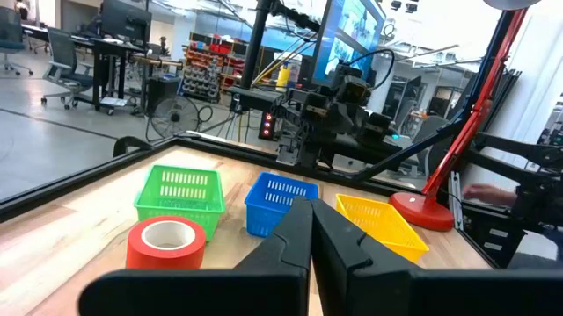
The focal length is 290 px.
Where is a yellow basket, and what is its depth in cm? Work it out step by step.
Location: (379, 223)
Edges: (346, 195), (424, 253)
Size in pixels = √((424 - 346)² + (253 - 195)²) = 97 px
Actual size ≈ 15.5 cm
Distance = focal length · actual size / size in pixels = 290 · 15.5 / 97 = 46.3 cm
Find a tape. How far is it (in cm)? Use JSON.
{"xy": [165, 244], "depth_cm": 24.7}
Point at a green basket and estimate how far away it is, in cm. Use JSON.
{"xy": [179, 192], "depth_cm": 47.7}
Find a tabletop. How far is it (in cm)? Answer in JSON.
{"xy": [61, 230], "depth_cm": 35.9}
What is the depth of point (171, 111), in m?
3.341
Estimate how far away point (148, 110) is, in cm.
338.4
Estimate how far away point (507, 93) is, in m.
2.436
